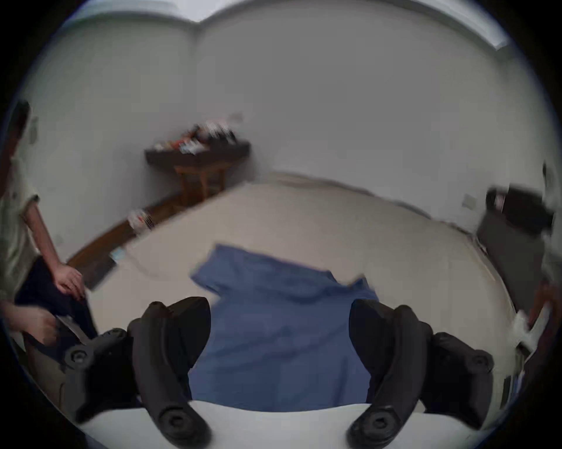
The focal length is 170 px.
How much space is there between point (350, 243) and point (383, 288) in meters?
0.232

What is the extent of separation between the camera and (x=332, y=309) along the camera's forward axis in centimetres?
37.5

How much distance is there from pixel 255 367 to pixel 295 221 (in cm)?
56.9

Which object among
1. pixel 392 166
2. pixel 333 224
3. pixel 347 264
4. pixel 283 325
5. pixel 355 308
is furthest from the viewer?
pixel 392 166

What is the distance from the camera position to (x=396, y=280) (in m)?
0.466

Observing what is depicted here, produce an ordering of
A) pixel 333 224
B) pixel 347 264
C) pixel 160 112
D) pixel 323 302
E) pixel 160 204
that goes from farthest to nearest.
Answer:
pixel 160 204 > pixel 160 112 > pixel 333 224 > pixel 347 264 > pixel 323 302

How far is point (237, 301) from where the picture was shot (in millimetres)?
371

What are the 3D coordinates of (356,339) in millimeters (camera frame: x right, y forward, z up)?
(46, 79, -70)

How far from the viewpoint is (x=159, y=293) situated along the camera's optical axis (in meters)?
0.340

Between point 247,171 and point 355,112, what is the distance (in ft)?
3.587

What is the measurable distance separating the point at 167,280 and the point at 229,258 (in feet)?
0.663

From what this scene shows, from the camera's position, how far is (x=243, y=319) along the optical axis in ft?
1.090

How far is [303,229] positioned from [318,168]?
787mm

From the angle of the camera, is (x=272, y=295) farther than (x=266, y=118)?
No

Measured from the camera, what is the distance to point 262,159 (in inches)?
56.41

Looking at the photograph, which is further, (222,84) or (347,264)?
(222,84)

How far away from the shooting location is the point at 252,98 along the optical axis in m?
1.167

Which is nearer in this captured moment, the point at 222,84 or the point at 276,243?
the point at 276,243

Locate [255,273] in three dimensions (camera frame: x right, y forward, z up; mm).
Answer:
(-73, 458, -138)

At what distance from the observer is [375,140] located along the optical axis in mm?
974

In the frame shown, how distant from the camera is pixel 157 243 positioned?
1.647 ft

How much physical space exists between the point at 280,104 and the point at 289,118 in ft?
0.476

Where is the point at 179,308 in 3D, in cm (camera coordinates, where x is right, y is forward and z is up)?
(-5.2, 6.8, -4.3)
